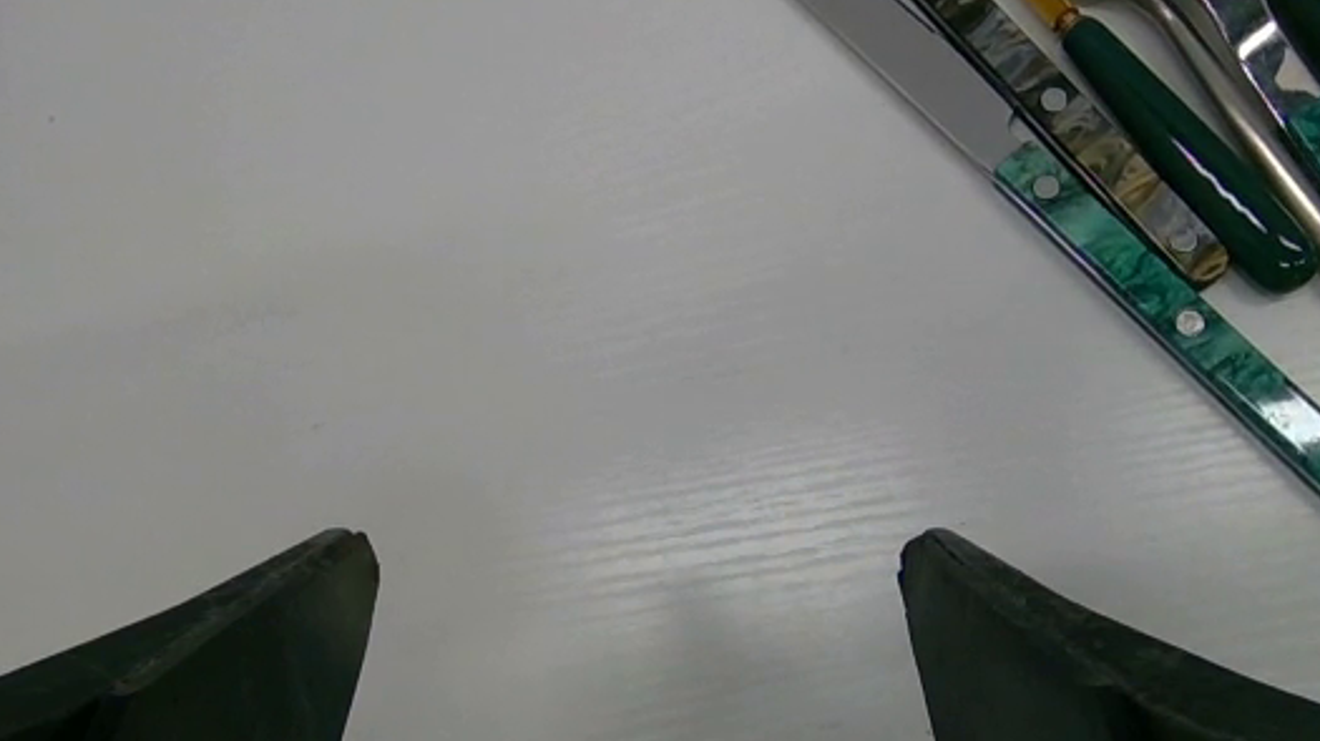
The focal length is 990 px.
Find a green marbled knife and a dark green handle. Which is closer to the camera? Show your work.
Green marbled knife: pixel (918, 61), depth ≈ 25.0 cm
Dark green handle: pixel (1193, 159), depth ≈ 22.6 cm
Depths: 22.6 < 25.0
Answer: dark green handle
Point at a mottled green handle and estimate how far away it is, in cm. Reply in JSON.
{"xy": [1230, 367], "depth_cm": 22.0}
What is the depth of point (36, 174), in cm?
31.5
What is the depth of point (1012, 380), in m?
0.237
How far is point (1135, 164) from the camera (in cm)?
23.1
